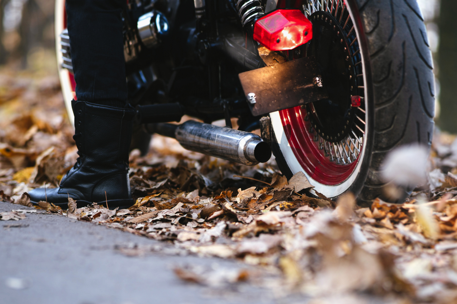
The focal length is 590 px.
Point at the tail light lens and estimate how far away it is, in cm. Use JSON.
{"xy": [282, 29], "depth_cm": 133.8}
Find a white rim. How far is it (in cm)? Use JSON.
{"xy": [293, 158], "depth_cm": 159.6}
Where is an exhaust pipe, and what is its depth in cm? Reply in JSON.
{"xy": [217, 141], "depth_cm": 156.1}
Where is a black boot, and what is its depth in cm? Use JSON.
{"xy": [96, 158], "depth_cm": 155.8}
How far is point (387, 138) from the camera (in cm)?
124.9
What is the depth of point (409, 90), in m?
1.236
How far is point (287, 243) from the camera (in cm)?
113.8
